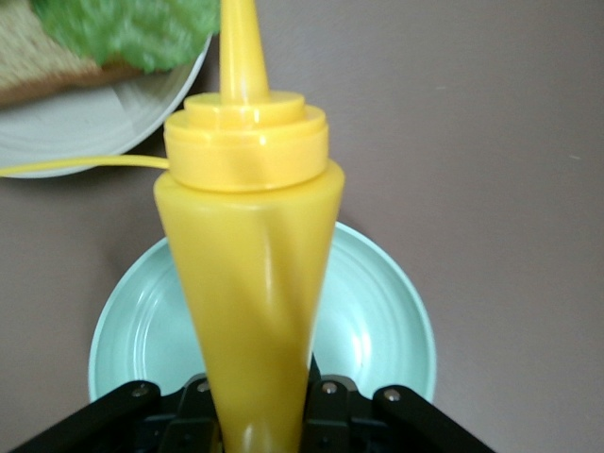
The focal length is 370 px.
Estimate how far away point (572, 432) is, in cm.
26.4
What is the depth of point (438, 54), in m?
0.223
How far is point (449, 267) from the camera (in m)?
0.240
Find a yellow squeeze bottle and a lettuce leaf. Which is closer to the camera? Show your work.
Yellow squeeze bottle: at (248, 193), depth ≈ 6.8 cm
Lettuce leaf: at (154, 35), depth ≈ 17.6 cm
Depths: 6.8 < 17.6
Closer: yellow squeeze bottle
